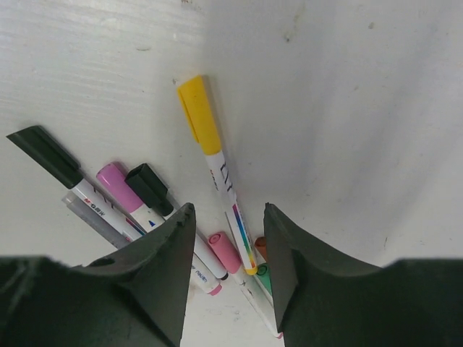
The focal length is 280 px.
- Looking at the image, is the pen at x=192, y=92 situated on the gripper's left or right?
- Left
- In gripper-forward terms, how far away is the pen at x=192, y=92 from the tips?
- Approx. 4.1 centimeters
